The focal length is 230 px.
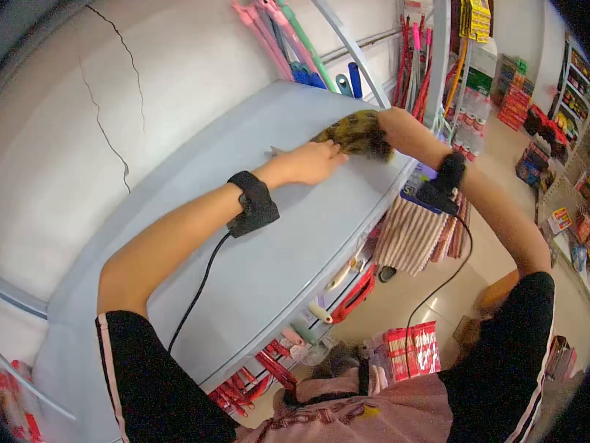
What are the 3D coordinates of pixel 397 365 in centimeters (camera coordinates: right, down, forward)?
(43.5, 59.6, 73.0)

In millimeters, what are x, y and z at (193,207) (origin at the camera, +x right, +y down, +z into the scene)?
(-104, -14, 217)

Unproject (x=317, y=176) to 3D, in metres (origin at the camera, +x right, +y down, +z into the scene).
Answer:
(0.030, -0.058, 0.289)

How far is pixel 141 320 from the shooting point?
16.6 cm

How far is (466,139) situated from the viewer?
4.845 feet

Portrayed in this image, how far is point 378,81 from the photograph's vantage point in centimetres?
112.5

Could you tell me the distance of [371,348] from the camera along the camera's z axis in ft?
2.950

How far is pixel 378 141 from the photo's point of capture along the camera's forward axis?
1.192 feet

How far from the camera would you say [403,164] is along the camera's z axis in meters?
0.361

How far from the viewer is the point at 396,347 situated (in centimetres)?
79.2

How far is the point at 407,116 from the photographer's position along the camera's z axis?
276 mm

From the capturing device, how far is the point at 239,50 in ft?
1.687
